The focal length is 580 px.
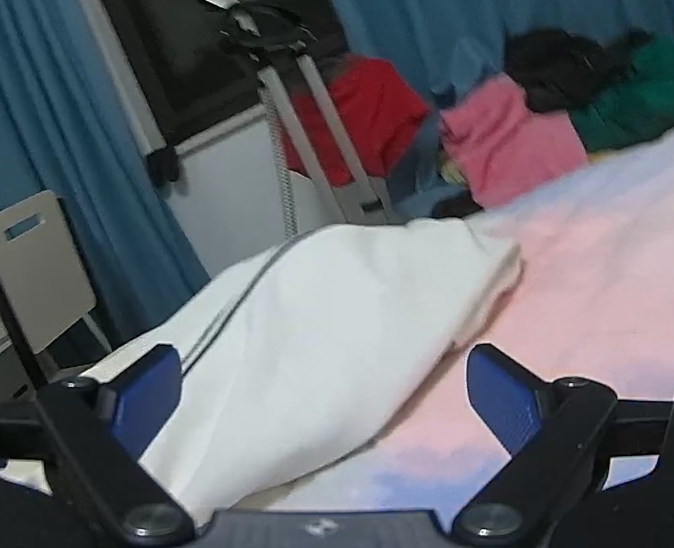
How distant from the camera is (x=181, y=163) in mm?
1906

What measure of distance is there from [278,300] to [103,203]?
5.356ft

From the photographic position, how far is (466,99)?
4.796 ft

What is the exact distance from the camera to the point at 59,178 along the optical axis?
6.260 feet

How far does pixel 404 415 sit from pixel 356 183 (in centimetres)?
106.1

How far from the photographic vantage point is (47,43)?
1.710 meters

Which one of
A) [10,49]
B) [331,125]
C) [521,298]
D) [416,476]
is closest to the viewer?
[416,476]

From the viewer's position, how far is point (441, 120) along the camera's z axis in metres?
1.444

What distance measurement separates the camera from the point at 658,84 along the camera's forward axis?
1.035m

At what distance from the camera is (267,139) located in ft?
5.972

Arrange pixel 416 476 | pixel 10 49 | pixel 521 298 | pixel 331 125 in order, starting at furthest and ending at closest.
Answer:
pixel 10 49
pixel 331 125
pixel 521 298
pixel 416 476

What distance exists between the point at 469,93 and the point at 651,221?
1.092 metres

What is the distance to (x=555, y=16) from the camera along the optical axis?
146.7cm

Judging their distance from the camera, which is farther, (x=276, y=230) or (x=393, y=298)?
(x=276, y=230)

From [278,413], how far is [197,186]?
164.4 centimetres

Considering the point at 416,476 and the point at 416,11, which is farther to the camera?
the point at 416,11

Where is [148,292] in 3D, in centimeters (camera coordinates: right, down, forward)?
(-66.1, 7.2, 197.2)

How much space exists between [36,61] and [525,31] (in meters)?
1.616

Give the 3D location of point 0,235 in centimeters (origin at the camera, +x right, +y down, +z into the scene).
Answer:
(-83.8, -8.2, 127.2)

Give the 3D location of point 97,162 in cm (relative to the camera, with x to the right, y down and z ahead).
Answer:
(-82.0, -37.0, 184.2)

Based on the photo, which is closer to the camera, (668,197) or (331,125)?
(668,197)

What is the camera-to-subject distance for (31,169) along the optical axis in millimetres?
1917

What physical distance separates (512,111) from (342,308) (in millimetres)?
1110
